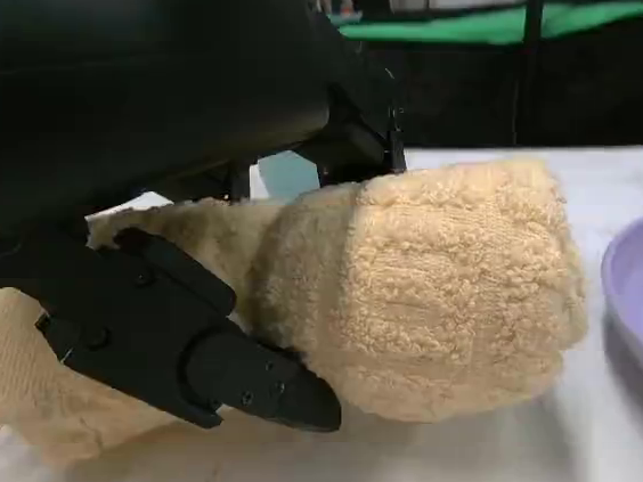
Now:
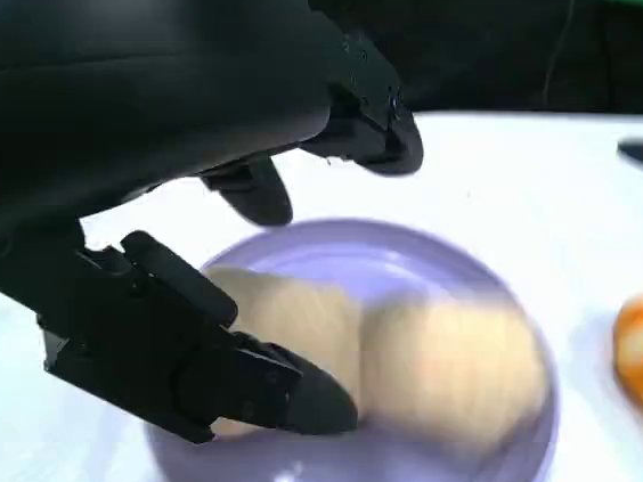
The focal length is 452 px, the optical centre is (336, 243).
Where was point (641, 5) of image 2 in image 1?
out of view
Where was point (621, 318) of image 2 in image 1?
out of view
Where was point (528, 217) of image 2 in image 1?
out of view
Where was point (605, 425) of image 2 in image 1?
out of view
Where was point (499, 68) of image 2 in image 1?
out of view
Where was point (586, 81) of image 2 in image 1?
out of view
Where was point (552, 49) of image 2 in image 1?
out of view
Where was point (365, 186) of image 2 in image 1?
out of view
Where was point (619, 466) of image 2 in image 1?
out of view
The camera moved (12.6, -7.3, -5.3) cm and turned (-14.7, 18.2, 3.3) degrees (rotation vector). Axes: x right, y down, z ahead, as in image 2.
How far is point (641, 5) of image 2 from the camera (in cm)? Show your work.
Match in image 1: out of view, so can't triangulate
Depth by eye ≈ 65.2 cm
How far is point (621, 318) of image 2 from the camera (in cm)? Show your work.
Match in image 1: out of view, so can't triangulate
Depth by eye ≈ 25.3 cm
